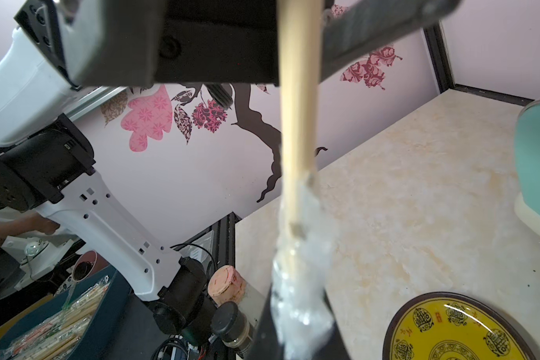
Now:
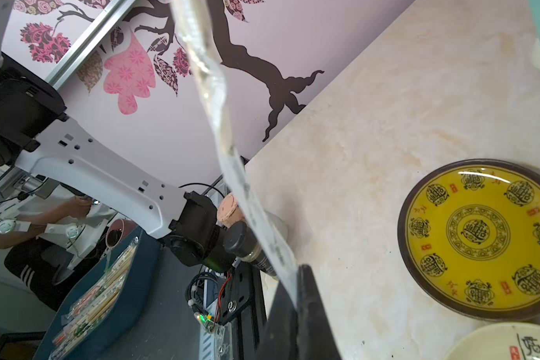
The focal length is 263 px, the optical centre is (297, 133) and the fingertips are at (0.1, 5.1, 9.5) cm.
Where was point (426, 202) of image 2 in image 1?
[412, 325]
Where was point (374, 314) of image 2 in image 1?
out of view
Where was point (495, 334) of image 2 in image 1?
out of view
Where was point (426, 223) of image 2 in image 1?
[410, 348]
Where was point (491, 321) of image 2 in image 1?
out of view
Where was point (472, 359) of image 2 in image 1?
out of view
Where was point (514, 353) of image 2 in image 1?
out of view
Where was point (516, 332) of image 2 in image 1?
out of view
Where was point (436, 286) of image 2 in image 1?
out of view
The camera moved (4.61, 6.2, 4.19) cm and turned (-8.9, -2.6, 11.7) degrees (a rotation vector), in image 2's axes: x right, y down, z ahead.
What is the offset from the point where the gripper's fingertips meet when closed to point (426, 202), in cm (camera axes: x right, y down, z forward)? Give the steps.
In image 1: (412, 325)
Lens distortion: small, but non-square pixels can throw off triangulation
Depth by eye ≈ 31.2 cm
Right of the camera ≈ 15.4 cm
Down from the camera ≈ 7.7 cm
Offset = (right, down, depth) - fingertips = (15.4, 7.7, 31.2) - (0.1, 5.1, 9.5) = (15.3, 2.6, 21.7) cm
Would closing now pinch that exact spot? no
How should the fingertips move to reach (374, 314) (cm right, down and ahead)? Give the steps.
In image 1: out of view, so can't triangulate
Depth by eye ≈ 28.4 cm
Right of the camera ≈ 8.3 cm
Down from the camera ≈ 18.3 cm
Offset = (right, down, depth) - fingertips = (8.3, 18.3, 28.4) - (0.1, 5.1, 9.5) = (8.2, 13.2, 18.9) cm
Would closing now pinch that exact spot? no
